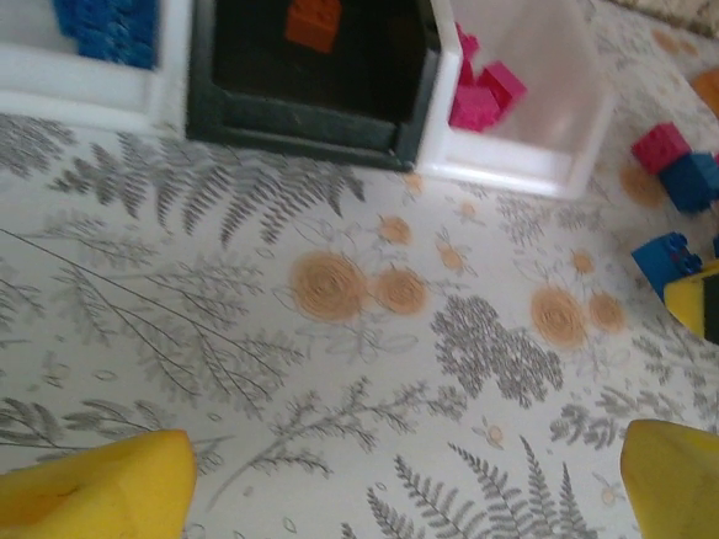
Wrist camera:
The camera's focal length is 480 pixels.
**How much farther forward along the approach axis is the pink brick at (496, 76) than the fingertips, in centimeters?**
about 29.0 centimeters

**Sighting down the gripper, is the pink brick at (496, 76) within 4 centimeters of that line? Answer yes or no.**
no

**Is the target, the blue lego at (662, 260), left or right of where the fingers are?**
right

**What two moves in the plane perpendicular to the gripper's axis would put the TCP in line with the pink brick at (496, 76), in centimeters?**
right: 6.6 centimeters / up: 5.0 centimeters

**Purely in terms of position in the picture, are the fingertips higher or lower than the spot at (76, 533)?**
higher

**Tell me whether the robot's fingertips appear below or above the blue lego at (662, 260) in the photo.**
below

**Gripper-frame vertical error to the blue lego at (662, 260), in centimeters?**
down: 5.9 centimeters

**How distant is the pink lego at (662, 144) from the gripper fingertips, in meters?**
about 0.400 meters

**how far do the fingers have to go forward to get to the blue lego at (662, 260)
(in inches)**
about 8.7 inches

